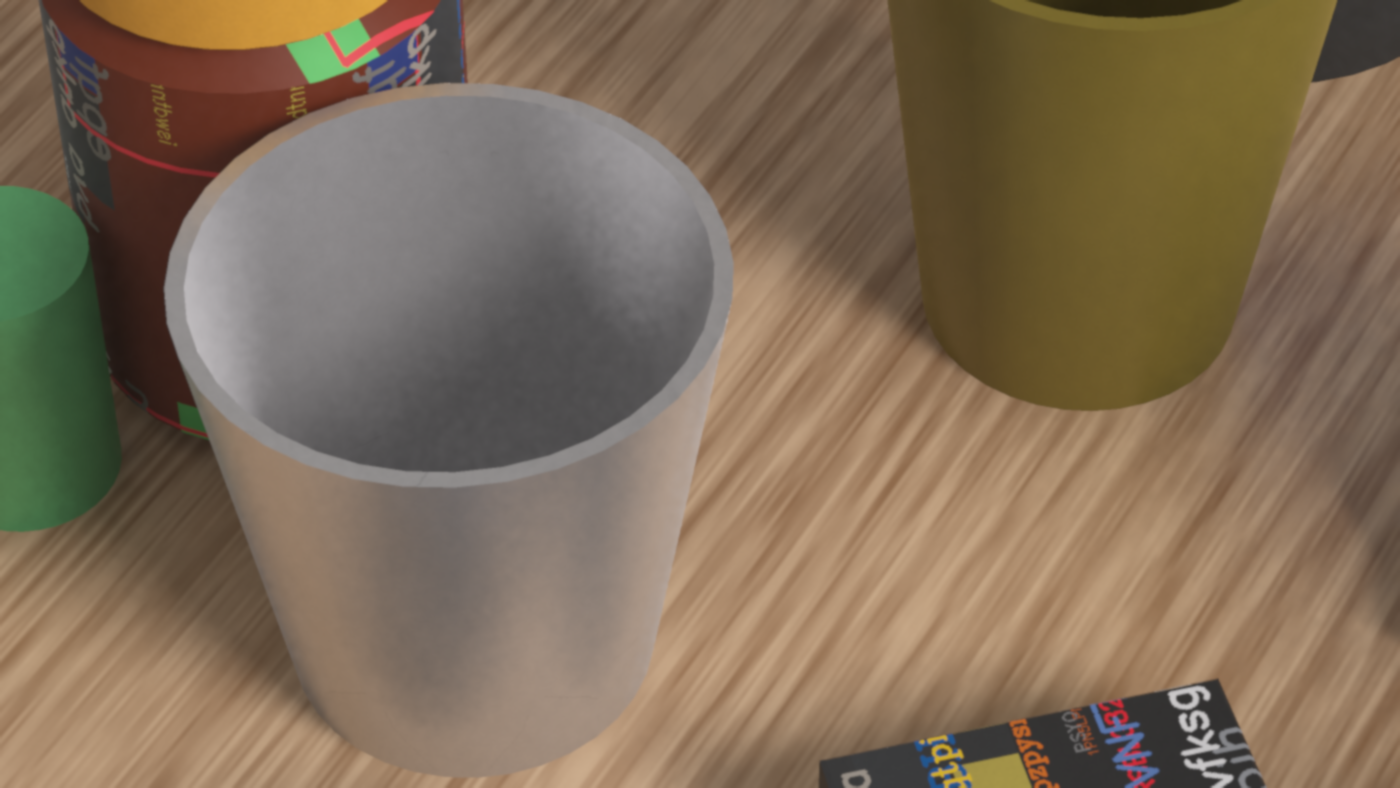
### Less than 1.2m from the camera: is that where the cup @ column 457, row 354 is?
yes

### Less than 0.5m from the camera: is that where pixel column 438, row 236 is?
no

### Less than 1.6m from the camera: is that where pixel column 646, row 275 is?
yes

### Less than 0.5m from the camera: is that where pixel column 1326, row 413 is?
no

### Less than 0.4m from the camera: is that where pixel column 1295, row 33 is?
no

